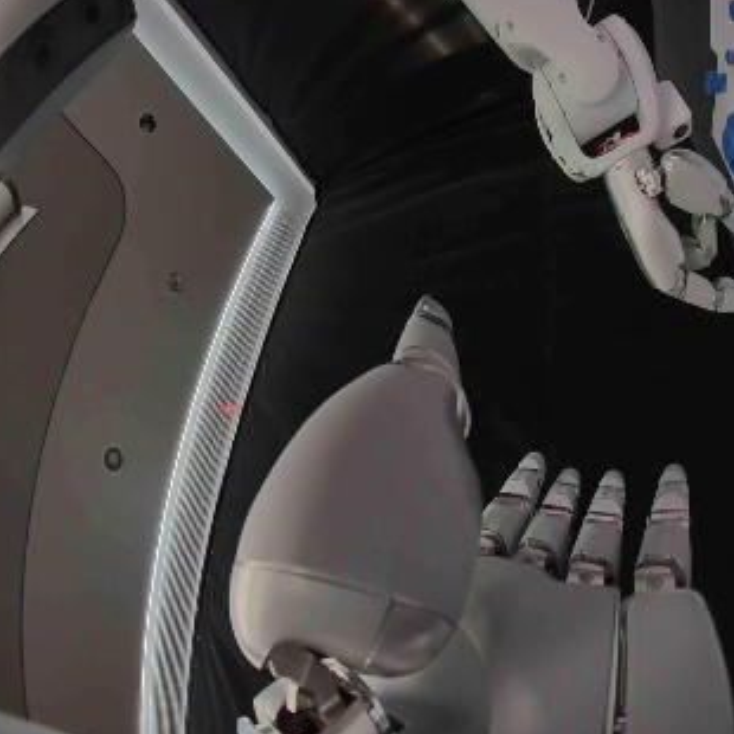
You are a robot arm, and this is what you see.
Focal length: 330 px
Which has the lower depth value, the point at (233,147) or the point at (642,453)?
The point at (642,453), by the look of it.

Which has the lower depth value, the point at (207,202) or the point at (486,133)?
The point at (486,133), by the look of it.

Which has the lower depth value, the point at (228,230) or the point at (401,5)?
The point at (401,5), by the look of it.

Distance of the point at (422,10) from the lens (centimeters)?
About 88.1 centimeters.

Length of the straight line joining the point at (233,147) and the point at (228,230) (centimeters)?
The distance is about 31.6 centimeters.

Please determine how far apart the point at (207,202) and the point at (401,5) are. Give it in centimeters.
approx 99.5 centimeters

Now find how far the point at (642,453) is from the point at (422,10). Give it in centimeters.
I get 130.1 centimeters.

